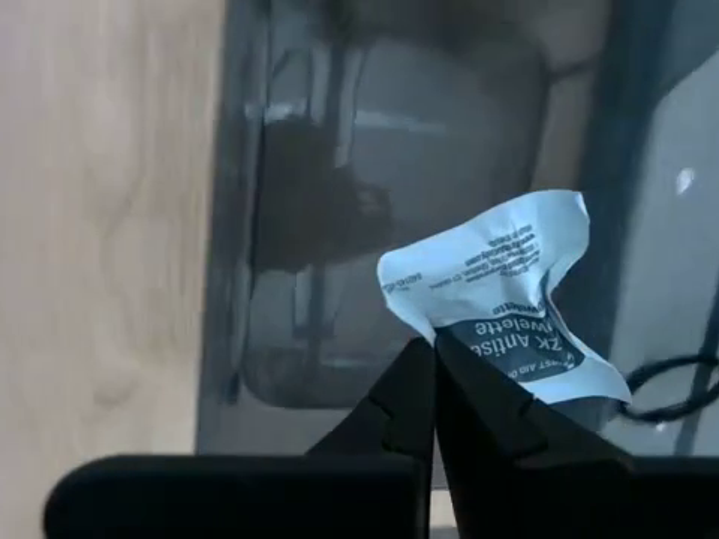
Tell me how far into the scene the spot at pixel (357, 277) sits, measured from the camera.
It's roughly 200 mm from the lens.
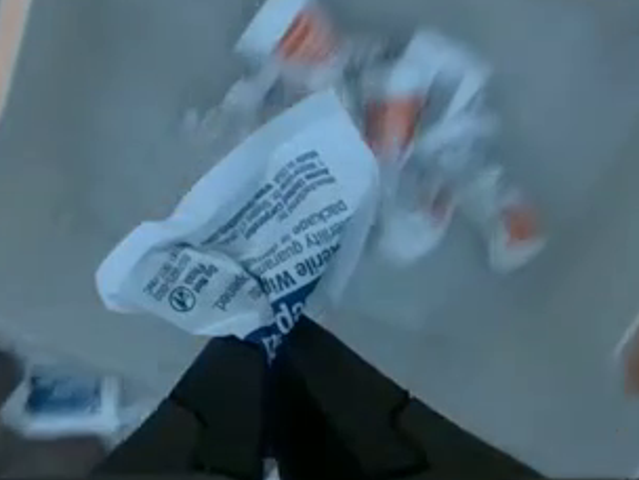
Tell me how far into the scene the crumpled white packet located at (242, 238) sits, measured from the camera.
It's roughly 99 mm from the lens.
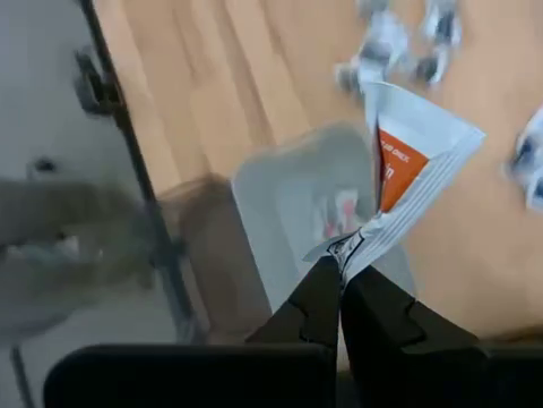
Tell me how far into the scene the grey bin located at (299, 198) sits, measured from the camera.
It's roughly 418 mm from the lens.
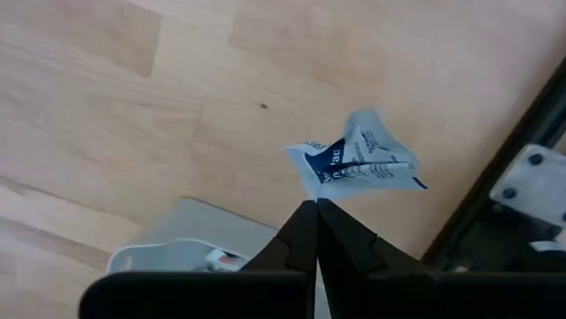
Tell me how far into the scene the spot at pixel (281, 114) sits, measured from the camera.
It's roughly 237 mm from the lens.
